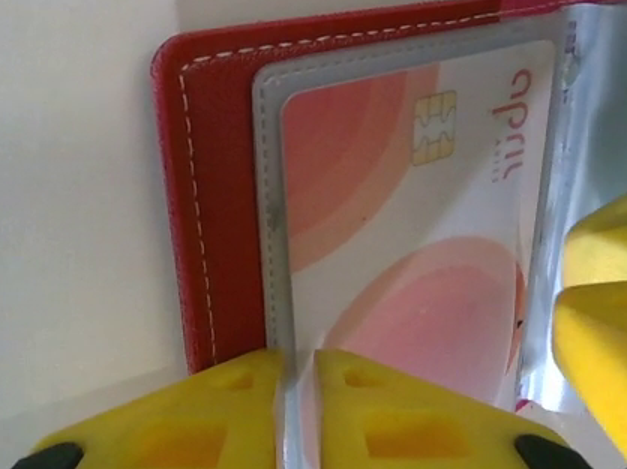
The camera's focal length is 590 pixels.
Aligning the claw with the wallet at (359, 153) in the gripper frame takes 0.9 cm to the right and 3.4 cm up.
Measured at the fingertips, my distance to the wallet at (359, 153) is 3.7 cm.
